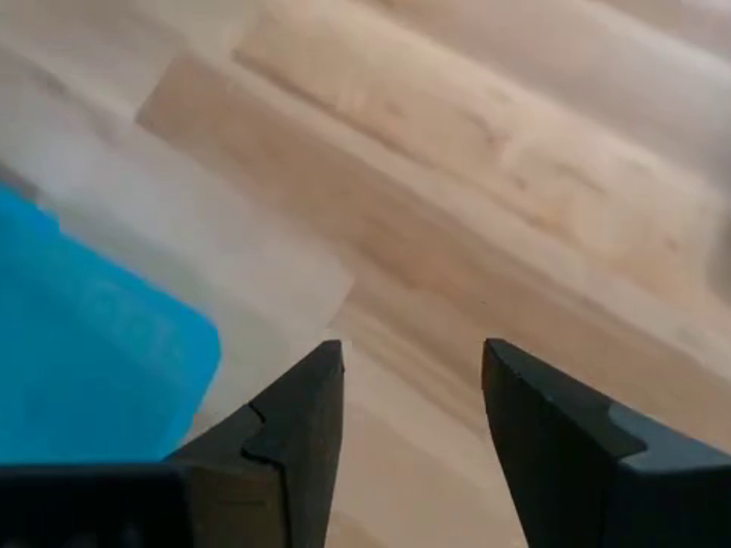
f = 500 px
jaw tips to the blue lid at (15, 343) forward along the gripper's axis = 8 cm
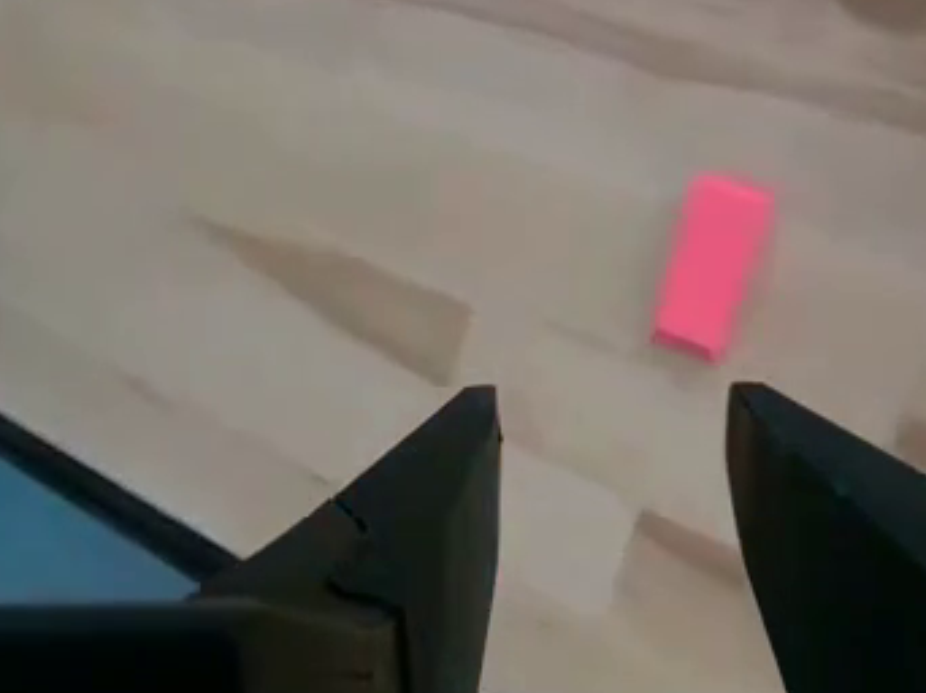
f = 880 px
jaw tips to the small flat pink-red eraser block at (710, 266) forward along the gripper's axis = 13 cm
